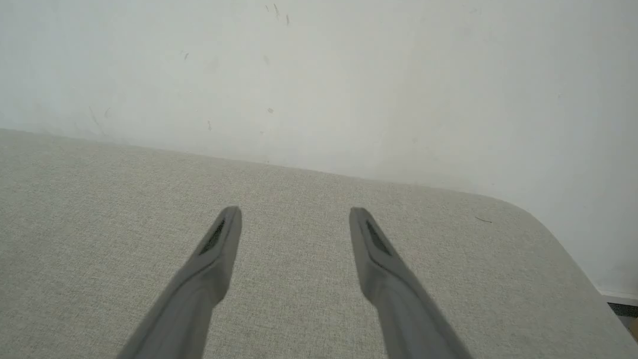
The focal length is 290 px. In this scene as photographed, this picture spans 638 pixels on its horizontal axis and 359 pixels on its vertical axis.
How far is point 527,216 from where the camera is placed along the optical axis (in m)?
0.463

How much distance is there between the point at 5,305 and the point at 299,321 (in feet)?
0.772

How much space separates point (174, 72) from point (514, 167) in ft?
2.130

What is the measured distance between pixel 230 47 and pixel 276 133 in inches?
6.77

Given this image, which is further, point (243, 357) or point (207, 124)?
point (207, 124)

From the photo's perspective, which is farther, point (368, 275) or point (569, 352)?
point (569, 352)

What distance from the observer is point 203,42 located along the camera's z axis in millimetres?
479

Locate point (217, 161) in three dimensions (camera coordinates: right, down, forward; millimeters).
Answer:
(-160, -28, 449)

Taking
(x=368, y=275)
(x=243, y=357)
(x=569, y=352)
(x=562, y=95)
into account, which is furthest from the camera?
(x=562, y=95)

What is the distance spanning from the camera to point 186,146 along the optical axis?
60.4 centimetres

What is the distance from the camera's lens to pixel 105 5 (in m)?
0.456

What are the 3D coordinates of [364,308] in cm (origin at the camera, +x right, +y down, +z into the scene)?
(3.8, 11.2, 25.6)

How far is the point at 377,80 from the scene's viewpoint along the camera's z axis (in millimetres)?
489

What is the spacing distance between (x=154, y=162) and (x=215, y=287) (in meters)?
0.402

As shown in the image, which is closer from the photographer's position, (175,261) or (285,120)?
(175,261)

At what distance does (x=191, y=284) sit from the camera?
7.4 cm

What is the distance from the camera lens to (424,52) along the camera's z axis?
0.457 m

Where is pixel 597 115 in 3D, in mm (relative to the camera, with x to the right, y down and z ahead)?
(451, -104, 488)

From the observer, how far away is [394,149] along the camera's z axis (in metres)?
0.559

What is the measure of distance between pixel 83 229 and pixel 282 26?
38.8 centimetres

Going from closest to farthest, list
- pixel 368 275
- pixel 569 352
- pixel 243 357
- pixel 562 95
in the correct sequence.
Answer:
pixel 368 275
pixel 243 357
pixel 569 352
pixel 562 95

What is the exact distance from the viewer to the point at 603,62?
0.442 metres

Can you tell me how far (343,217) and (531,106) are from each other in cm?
37.8
